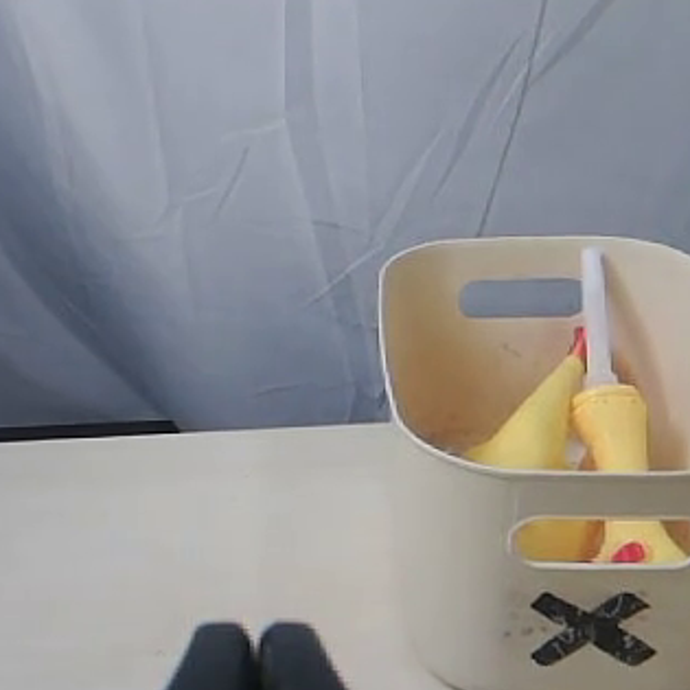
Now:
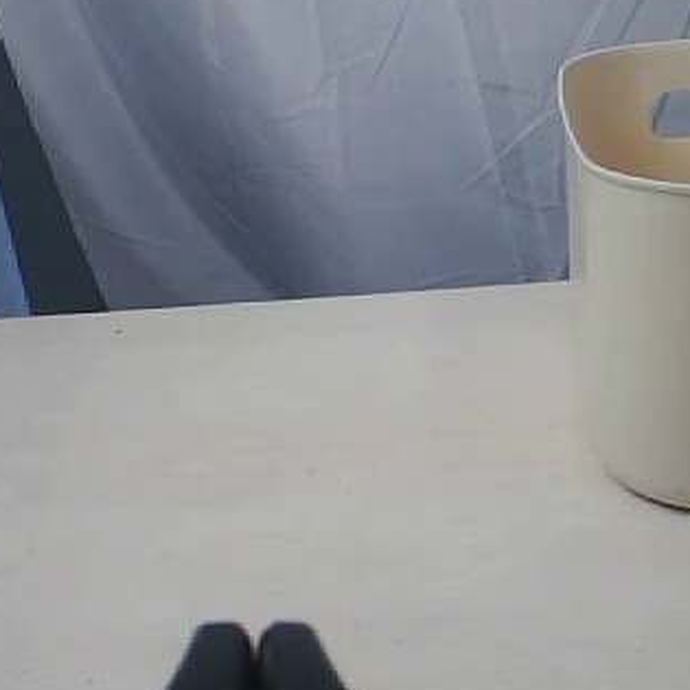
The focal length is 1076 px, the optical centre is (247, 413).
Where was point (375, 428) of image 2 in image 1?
[217, 598]
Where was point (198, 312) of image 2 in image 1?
[49, 449]
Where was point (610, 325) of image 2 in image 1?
[418, 549]
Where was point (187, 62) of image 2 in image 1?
[35, 178]
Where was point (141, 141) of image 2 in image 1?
out of view
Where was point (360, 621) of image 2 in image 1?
out of view
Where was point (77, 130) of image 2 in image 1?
out of view
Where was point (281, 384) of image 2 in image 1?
[130, 543]
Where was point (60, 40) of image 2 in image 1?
out of view
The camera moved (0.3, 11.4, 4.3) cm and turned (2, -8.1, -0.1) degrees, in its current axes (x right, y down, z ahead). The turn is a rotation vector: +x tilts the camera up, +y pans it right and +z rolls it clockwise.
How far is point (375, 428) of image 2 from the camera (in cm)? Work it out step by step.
In image 1: (217, 598)
Lens distortion: small
With the camera's turn undone = (217, 598) rotated by (-2, 8.1, 0.1) degrees = (370, 638)
Parallax in y = 638 - 428 = 210 px
Pixels from centre = 638 - 413 = 225 px
Depth = (focal length * move down - pixels from centre * move ahead) / parallax = (1076 * 11.4 - 225 * 4.3) / 210 = (12266.4 - 967.5) / 210 = 11298.9 / 210 = 53.8 cm
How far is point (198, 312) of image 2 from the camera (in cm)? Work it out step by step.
In image 1: (49, 449)
Lens distortion: small
With the camera's turn undone = (49, 449) rotated by (-2, 8.1, 0.1) degrees = (203, 486)
Parallax in y = 486 - 312 = 174 px
Pixels from centre = 486 - 413 = 73 px
Depth = (focal length * move down - pixels from centre * move ahead) / parallax = (1076 * 11.4 - 73 * 4.3) / 174 = (12266.4 - 313.9) / 174 = 11952.5 / 174 = 68.7 cm
